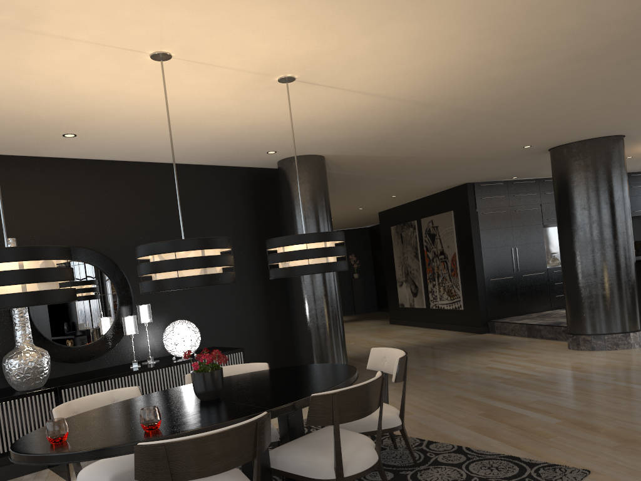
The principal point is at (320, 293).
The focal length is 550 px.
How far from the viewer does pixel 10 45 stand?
2.79 m

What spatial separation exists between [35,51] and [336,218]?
36.6 ft

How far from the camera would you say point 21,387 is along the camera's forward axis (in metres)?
4.32

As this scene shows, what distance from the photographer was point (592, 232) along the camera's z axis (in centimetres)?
714

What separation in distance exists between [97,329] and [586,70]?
469cm

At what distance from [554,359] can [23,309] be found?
5956 millimetres

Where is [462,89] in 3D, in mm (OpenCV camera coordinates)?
(1122, -1615, 4371)

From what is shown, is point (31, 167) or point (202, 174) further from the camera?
point (202, 174)

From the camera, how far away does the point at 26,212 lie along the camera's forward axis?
4.82 meters

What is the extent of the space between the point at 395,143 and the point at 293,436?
373 centimetres

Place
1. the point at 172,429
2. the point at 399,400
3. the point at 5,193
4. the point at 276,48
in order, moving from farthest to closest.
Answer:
1. the point at 399,400
2. the point at 5,193
3. the point at 276,48
4. the point at 172,429

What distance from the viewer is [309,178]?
6109mm

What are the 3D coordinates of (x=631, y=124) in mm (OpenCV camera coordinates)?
(3643, -1978, 6465)

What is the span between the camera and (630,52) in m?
3.97

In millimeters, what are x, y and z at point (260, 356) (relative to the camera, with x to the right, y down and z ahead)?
(-695, 720, 6360)

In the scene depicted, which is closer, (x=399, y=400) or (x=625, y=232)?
(x=399, y=400)

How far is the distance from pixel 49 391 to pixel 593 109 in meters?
5.63

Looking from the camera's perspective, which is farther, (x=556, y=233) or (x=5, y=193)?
(x=556, y=233)

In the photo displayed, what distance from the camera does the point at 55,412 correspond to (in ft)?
10.7

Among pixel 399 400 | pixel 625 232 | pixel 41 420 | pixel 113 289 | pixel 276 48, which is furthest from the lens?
pixel 625 232

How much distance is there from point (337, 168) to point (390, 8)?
4236 mm

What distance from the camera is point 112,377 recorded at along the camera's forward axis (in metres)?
4.65

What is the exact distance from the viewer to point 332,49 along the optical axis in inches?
130
